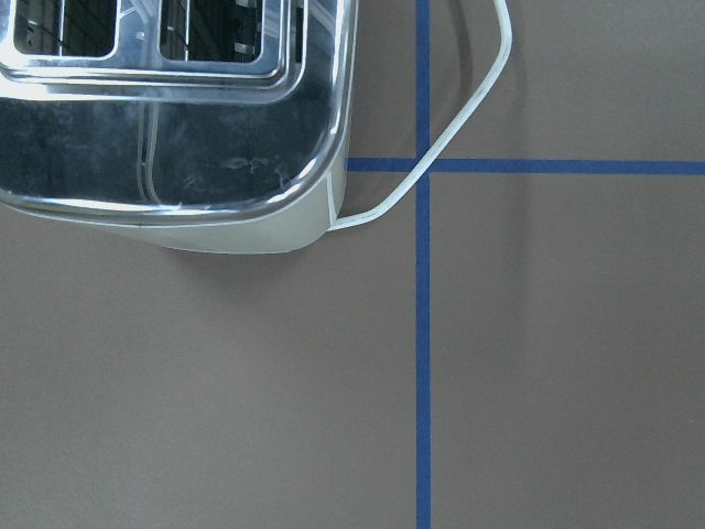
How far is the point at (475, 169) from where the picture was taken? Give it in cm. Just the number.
36.9
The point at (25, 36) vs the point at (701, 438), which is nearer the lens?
point at (25, 36)
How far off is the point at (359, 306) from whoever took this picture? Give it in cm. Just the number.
36.4
